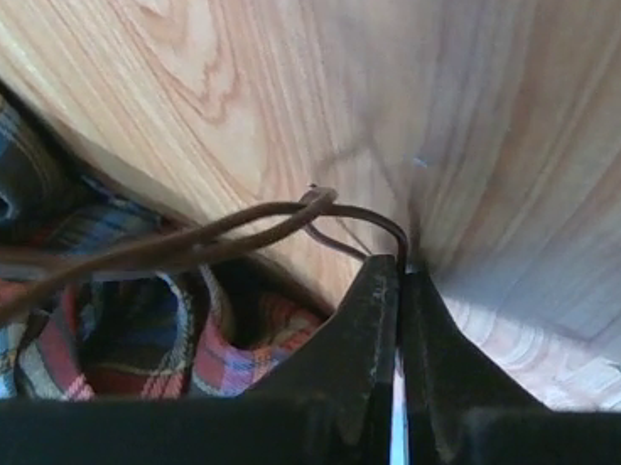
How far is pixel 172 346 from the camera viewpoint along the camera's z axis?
21.9 cm

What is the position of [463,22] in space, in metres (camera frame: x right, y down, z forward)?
(0.015, -0.021, 0.069)

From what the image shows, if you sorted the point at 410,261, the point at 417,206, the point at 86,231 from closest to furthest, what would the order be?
the point at 417,206
the point at 410,261
the point at 86,231

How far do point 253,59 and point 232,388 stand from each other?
117 millimetres

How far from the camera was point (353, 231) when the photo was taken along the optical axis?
150 mm

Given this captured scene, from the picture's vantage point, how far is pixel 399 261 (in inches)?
5.43

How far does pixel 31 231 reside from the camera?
0.26m

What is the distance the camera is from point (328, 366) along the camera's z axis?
0.09 metres

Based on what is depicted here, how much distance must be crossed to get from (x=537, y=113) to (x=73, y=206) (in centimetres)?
22.3

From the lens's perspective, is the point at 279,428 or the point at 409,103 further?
the point at 409,103

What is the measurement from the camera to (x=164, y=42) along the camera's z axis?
12.5 centimetres

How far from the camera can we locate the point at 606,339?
11.7 centimetres

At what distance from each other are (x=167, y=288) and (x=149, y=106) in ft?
0.28

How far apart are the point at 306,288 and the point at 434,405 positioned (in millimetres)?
149

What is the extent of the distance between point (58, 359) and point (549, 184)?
16.4 centimetres

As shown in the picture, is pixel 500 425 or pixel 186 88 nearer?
pixel 500 425

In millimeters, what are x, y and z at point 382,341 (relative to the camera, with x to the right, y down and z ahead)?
(10, 14, 98)

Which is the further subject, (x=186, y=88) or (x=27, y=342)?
(x=27, y=342)

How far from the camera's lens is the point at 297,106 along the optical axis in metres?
0.11

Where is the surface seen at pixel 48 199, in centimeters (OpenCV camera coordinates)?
(-8.6, -1.1, 25.5)

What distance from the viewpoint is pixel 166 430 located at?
1.39 inches

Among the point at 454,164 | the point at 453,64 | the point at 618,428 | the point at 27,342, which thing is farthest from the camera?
the point at 27,342
